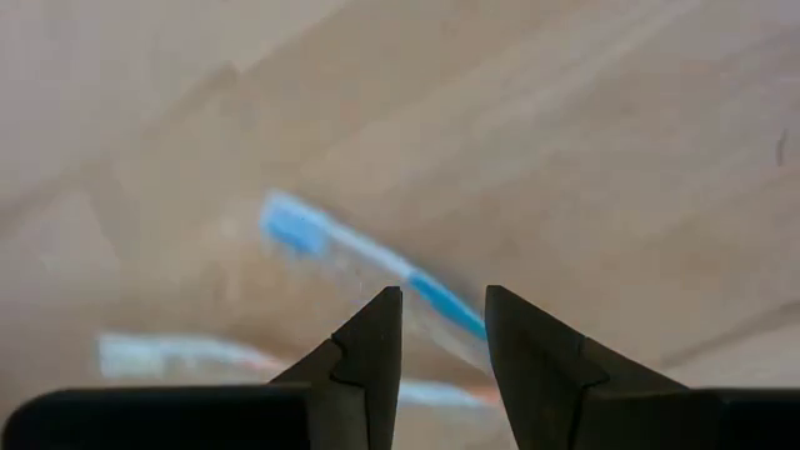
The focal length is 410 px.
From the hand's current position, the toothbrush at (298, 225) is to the left.
